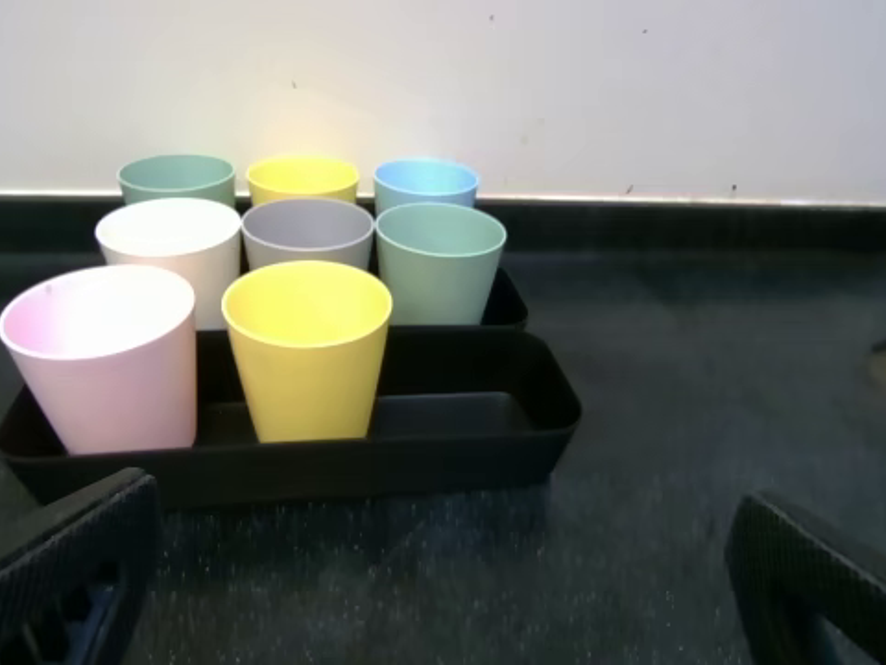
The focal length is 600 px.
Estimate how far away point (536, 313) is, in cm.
43.4
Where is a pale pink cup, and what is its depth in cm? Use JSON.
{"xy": [96, 329], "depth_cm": 27.4}
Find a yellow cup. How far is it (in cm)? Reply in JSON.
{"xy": [305, 307], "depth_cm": 30.2}
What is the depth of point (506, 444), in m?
0.272
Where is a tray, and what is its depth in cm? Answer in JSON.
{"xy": [477, 412], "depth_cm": 33.7}
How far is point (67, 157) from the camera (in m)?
0.430
